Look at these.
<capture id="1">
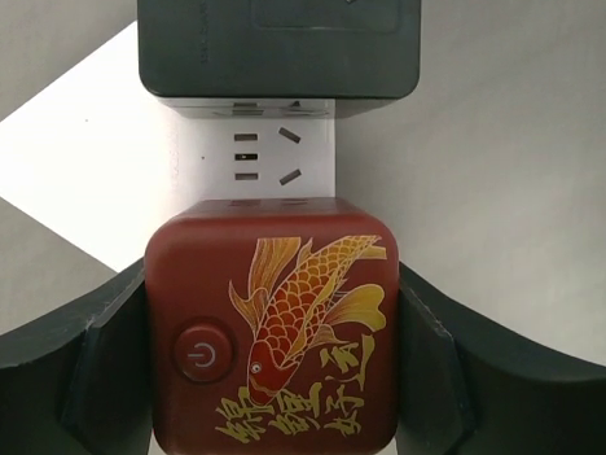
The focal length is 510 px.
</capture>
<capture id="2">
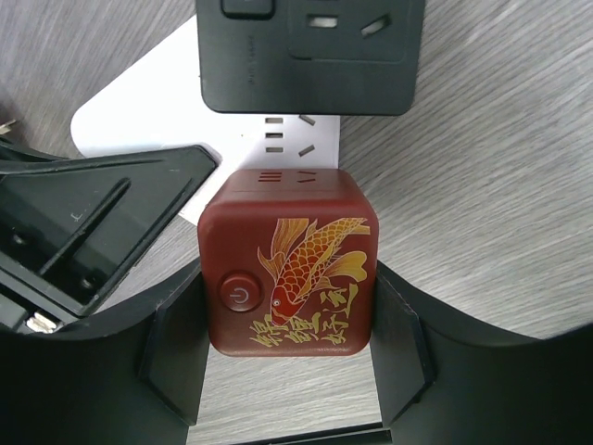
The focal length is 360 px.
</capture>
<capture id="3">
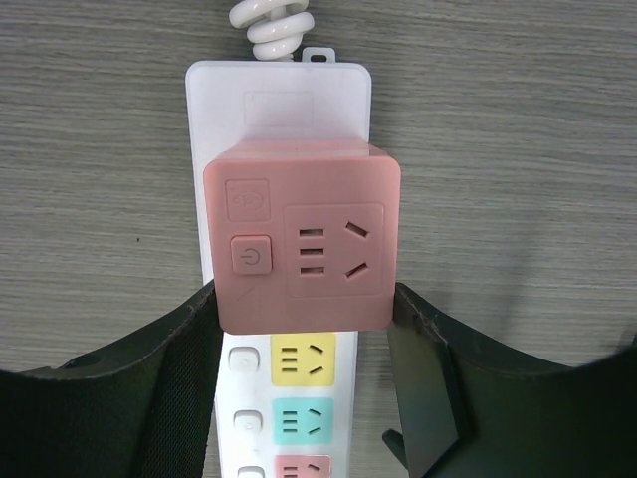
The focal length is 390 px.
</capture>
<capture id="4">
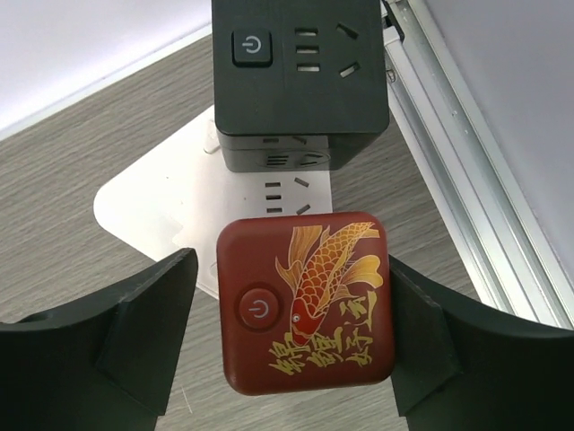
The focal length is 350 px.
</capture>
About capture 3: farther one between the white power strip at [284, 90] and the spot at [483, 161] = spot at [483, 161]
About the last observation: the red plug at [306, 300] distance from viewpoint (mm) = 106
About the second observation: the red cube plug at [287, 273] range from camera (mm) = 113
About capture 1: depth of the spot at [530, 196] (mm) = 189
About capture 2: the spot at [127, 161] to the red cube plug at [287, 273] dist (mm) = 86
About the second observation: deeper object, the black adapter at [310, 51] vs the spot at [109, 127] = spot at [109, 127]
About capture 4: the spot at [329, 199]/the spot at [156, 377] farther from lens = spot at [329, 199]
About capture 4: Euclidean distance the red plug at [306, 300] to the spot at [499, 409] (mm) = 55
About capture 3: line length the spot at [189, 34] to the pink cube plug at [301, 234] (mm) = 125
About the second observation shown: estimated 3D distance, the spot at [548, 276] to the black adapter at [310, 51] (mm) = 157
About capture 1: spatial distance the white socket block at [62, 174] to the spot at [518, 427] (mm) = 150
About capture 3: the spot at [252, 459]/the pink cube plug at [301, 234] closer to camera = pink cube plug at [301, 234]
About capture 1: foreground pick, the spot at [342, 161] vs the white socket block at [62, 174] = white socket block at [62, 174]
